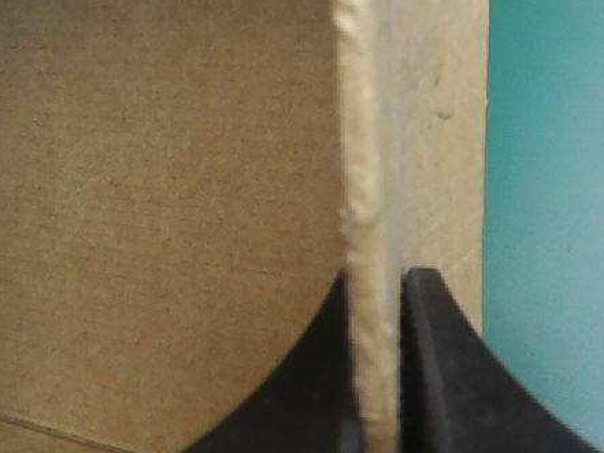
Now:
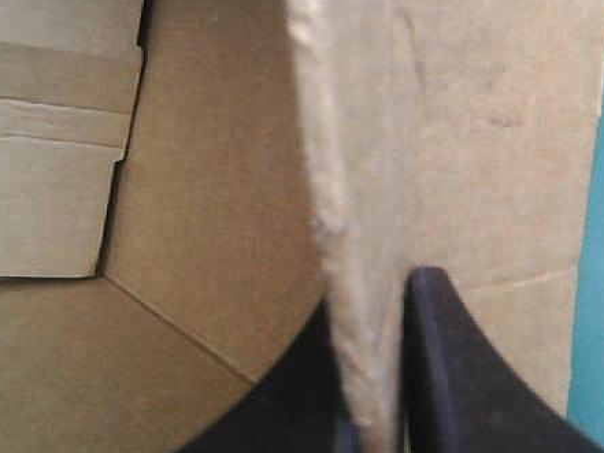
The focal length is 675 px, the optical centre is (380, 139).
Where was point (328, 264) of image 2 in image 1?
moved
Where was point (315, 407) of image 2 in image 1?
on the gripper
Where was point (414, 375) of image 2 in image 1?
on the gripper
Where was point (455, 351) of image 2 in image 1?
on the gripper
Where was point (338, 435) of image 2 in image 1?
on the gripper
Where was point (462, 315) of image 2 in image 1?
on the gripper
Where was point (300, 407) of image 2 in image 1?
on the gripper
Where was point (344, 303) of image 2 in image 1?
moved
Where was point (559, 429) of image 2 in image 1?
on the gripper
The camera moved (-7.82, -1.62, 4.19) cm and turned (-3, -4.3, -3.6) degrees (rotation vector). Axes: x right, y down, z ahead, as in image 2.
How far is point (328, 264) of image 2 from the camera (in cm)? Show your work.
In image 1: it moved, so can't triangulate
Depth by eye ≈ 7.5 cm
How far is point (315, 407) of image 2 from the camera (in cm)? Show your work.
In image 1: it moves with the camera, so can't triangulate
Depth by eye ≈ 7.6 cm
